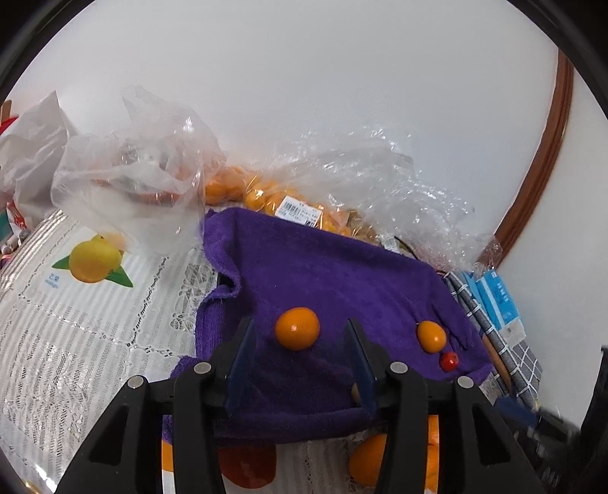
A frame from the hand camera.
### In this picture, how far from the camera is the spot at pixel <166, 372>?
A: 8.6 centimetres B: 17.0 centimetres C: 12.1 centimetres
C

### How far away does the spot at pixel <434, 329> sit from the point where this was shot?
A: 22.7 centimetres B: 13.6 centimetres
A

### Which is further into the scene, the spot at pixel <203, 392> or the spot at pixel <484, 208>?
A: the spot at pixel <203, 392> B: the spot at pixel <484, 208>
B

### Depth ordering question: the spot at pixel <194, 302> in front of the spot at pixel <382, 94> relative to the camera?
A: No B: Yes
B

### Let me check the distance from the spot at pixel <203, 392> to the spot at pixel <166, 372>.
A: 8.1 centimetres B: 4.0 centimetres C: 1.0 centimetres D: 2.0 centimetres
A

